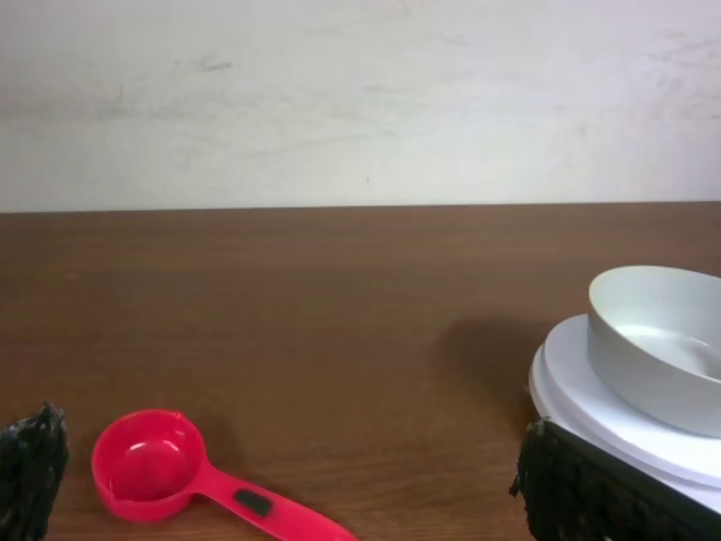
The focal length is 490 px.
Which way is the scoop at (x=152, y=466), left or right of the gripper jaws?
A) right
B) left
B
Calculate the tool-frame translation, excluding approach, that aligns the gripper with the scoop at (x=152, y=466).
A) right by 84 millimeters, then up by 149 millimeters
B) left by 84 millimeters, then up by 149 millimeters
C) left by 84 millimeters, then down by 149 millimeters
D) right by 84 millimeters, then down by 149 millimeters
C
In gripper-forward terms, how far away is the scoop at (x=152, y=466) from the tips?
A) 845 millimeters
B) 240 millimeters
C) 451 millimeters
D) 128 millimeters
D
